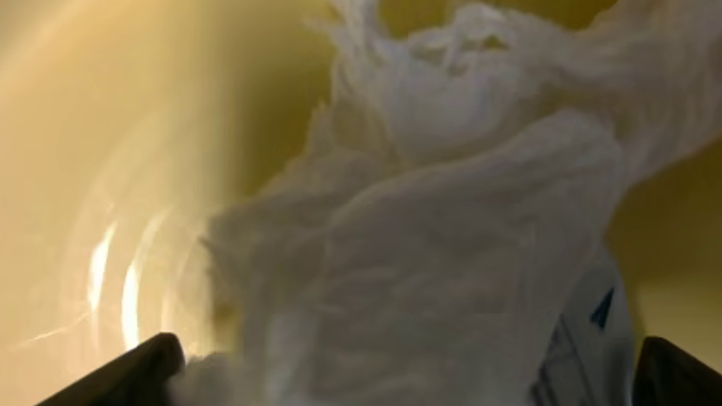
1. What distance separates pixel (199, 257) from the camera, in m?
Approximately 0.107 meters.
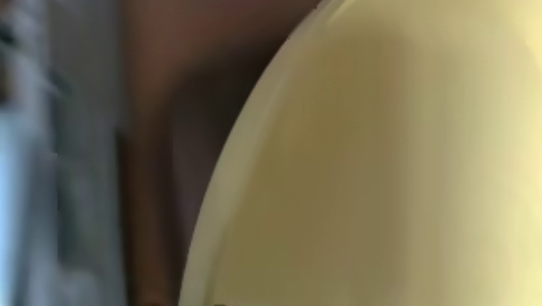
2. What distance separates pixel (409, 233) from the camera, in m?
Approximately 0.122 meters.
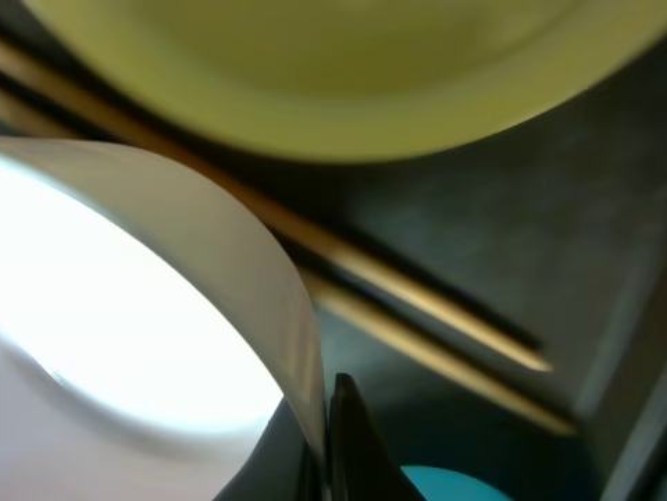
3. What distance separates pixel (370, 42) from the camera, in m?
Approximately 0.117 meters.
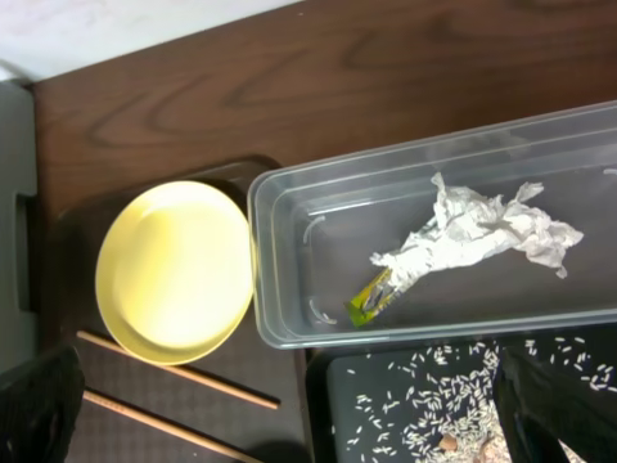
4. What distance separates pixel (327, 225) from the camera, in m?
Approximately 0.401 meters.
